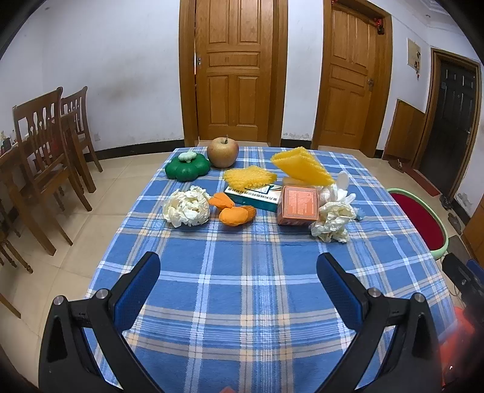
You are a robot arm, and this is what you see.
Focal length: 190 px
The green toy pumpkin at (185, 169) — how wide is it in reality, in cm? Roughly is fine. About 9 cm.
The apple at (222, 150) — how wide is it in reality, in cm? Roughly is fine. About 6 cm.
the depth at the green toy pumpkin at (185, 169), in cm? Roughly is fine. About 35 cm.
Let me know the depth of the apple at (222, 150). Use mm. About 370 mm.
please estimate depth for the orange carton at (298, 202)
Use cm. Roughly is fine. About 23 cm.
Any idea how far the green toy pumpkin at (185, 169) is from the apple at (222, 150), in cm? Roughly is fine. About 8 cm.
